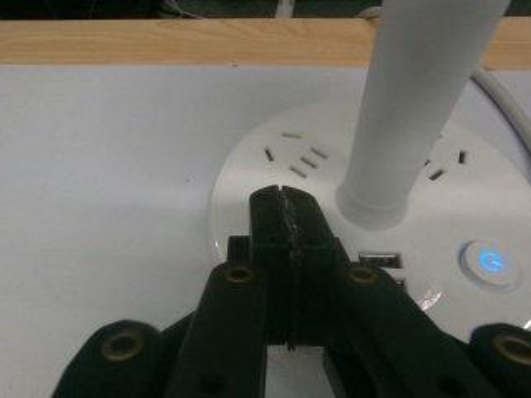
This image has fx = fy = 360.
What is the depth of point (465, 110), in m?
0.196
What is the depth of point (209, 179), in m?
0.178
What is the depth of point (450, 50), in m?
0.072
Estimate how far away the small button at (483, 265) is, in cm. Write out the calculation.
Real span ≈ 1.8 cm
Endpoints: (460, 265), (520, 265)
Span in the image = 520 - 460 = 60 px
Distance = focal length × real span / span in the image = 360 × 1.8 / 60 = 10.8 cm
